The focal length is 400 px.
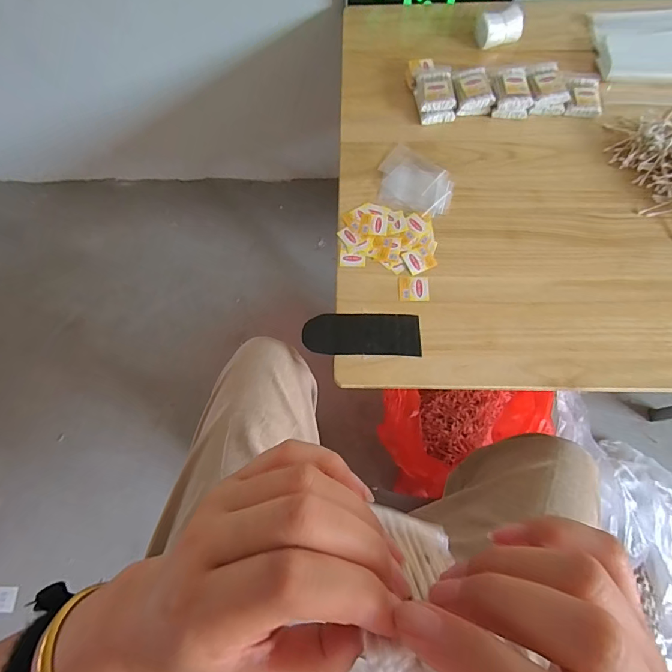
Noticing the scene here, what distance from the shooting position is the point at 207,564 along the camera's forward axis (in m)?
0.139

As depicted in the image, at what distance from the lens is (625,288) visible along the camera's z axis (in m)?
0.592

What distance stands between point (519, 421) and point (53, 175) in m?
1.462

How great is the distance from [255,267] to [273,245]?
0.279 ft

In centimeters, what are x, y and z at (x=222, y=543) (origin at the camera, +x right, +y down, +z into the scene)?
(-4.0, 7.3, 14.2)

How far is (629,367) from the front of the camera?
55.1cm

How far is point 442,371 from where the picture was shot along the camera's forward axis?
559 mm

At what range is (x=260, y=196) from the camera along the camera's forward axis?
125.7 centimetres

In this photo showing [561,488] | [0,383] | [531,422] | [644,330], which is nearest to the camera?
[561,488]

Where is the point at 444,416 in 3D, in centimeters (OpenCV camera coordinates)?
(25.1, 18.6, 92.9)

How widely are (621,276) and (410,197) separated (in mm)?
334

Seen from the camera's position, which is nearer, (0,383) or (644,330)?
(644,330)

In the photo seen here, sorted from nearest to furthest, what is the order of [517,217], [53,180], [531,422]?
[517,217], [531,422], [53,180]

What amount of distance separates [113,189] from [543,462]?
1366mm

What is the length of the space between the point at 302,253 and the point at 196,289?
1.078ft

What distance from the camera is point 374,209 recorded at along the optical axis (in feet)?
2.113

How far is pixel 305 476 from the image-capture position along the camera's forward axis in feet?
0.517

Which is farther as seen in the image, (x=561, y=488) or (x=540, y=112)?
(x=540, y=112)

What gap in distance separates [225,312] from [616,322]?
92.7 centimetres

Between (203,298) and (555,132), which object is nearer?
(555,132)

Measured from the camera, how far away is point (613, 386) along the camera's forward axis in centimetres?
54.6

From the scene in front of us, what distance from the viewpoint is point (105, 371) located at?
1115 mm

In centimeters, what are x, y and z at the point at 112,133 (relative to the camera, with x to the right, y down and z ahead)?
(-66.8, -60.6, 118.4)
